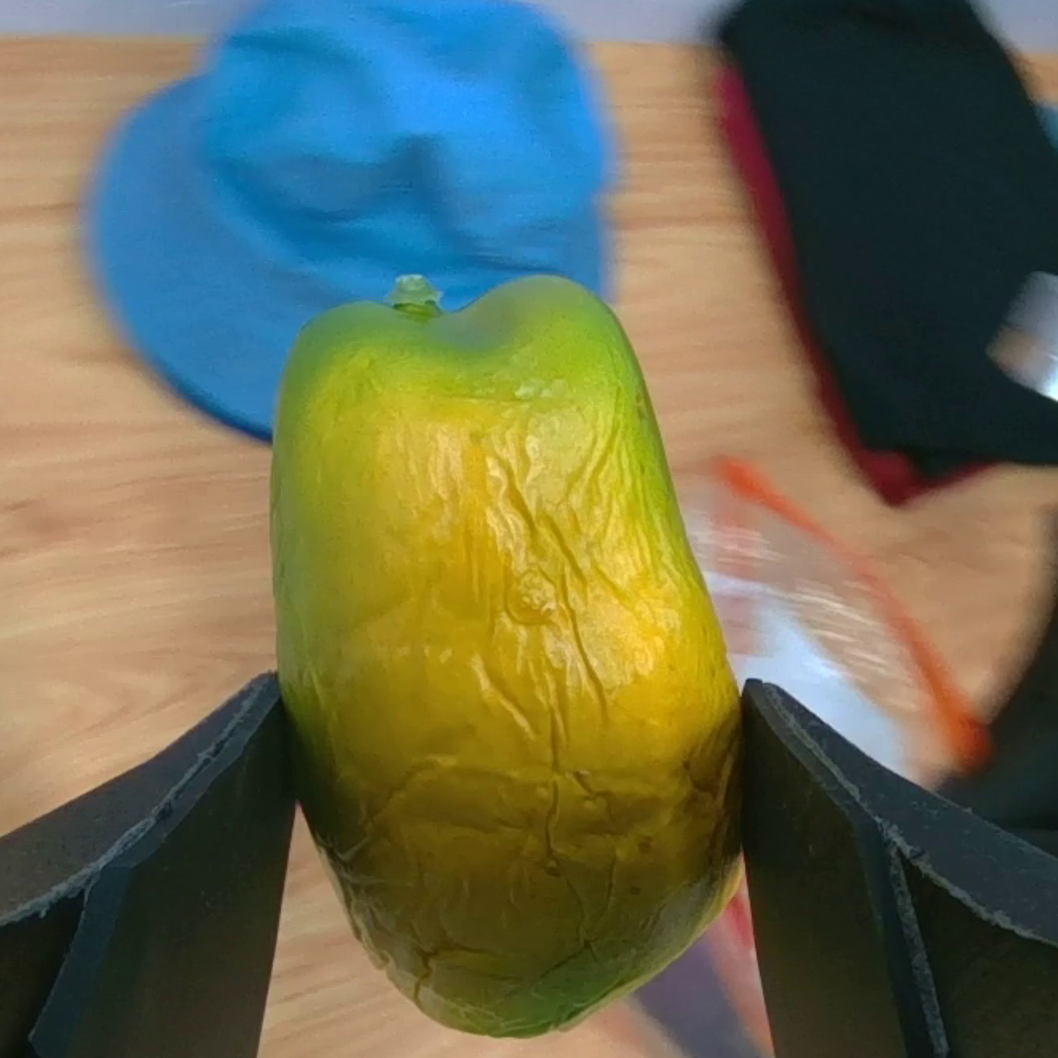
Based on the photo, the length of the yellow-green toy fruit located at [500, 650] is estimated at 9.8 cm.
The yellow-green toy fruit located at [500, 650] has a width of 5.5 cm.
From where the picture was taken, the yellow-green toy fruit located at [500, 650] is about 12.1 cm away.
